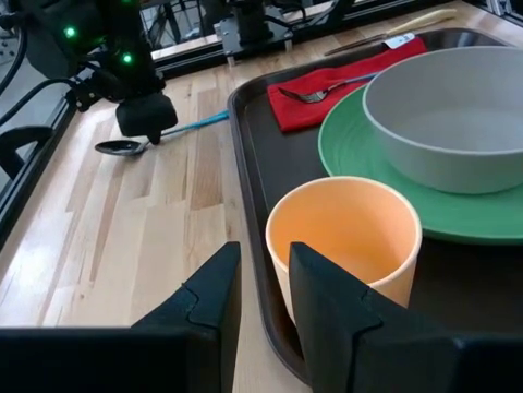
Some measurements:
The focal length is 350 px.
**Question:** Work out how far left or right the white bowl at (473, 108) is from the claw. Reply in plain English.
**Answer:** To line the gripper up with the white bowl at (473, 108), it needs to move 232 mm right.

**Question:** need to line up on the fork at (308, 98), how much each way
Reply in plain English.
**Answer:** In the plane normal to the approach direction, the tool must move to align with the fork at (308, 98) by 84 mm right and 21 mm up.

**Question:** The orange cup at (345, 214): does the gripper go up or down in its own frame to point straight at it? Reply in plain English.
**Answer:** In the gripper's frame, pointing straight at the orange cup at (345, 214) requires the gripper to move down.

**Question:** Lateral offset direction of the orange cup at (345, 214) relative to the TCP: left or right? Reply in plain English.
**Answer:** To center on the orange cup at (345, 214), the arm must translate right.

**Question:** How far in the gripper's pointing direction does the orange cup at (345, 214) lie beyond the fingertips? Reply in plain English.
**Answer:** Along the gripper's pointing direction, the orange cup at (345, 214) lies ahead of the fingertips by 131 mm.

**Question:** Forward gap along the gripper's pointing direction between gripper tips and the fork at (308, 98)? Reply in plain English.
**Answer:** The fingertips would draw level with the fork at (308, 98) after a forward move of 398 mm.

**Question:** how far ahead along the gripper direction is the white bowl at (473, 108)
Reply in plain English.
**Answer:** Counting only the direction the gripper points, the white bowl at (473, 108) is ahead of the jaw tips by 275 mm.

